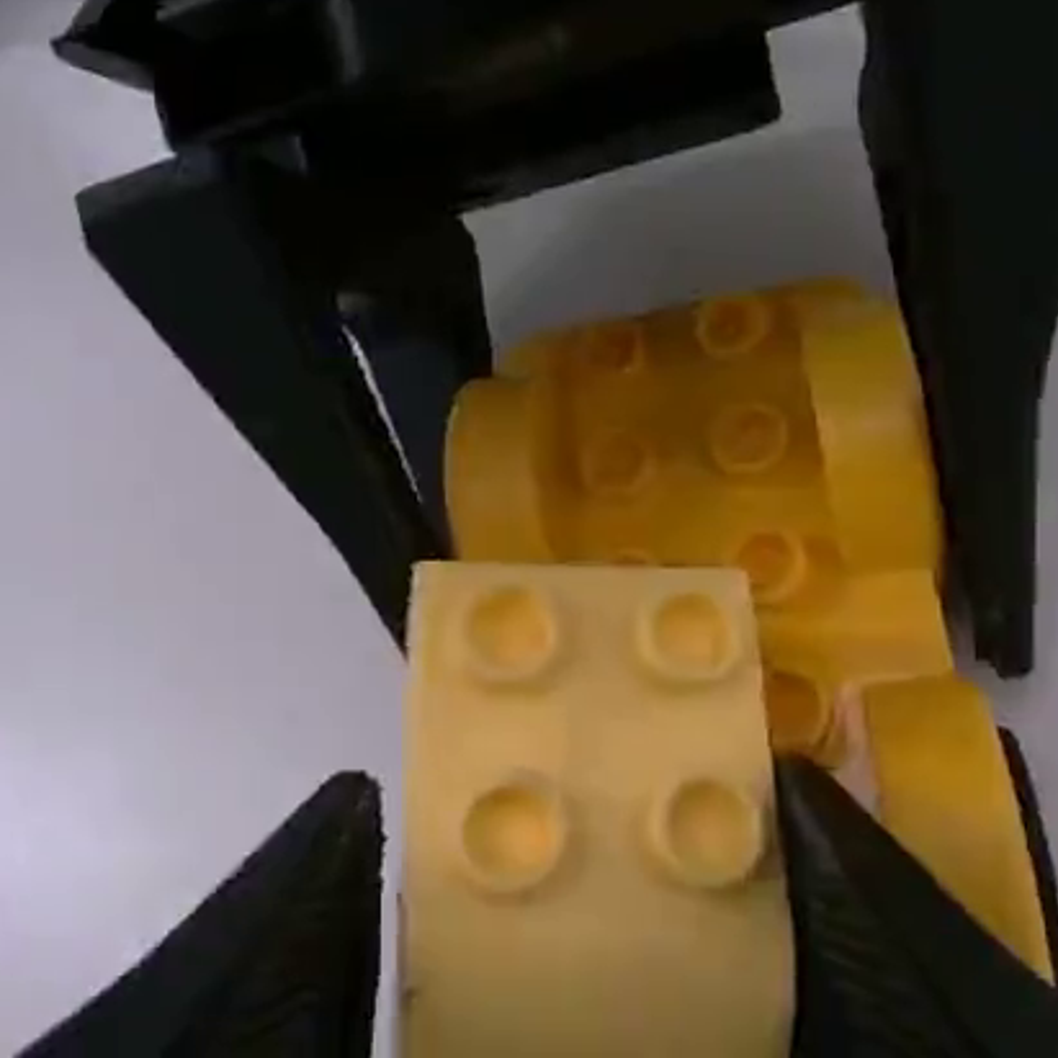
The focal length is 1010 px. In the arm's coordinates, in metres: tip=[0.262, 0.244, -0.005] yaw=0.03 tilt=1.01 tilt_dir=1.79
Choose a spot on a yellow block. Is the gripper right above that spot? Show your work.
Yellow block: pixel (588, 711)
Spot straight below the gripper: (576, 822)
Offset right in the image ≈ 0.005 m
Offset up in the image ≈ 0.007 m
Image right, in the arm's axes = (cos(yaw), sin(yaw)) = (cos(0.03), sin(0.03)) = (1.000, 0.030)
Image up, in the arm's axes = (-sin(yaw), cos(yaw)) = (-0.030, 1.000)
Move = offset right * image right + offset up * image up = 0.005 * (1.000, 0.030) + 0.007 * (-0.030, 1.000) = (0.005, 0.007) m
New position = tip + move = (0.262, 0.244) + (0.005, 0.007) = (0.267, 0.251) m
Length of the move = sqrt(0.005^2 + 0.007^2) = 0.009 m
Lined up (within 0.02 m)? 0.009 < 0.02, so yes
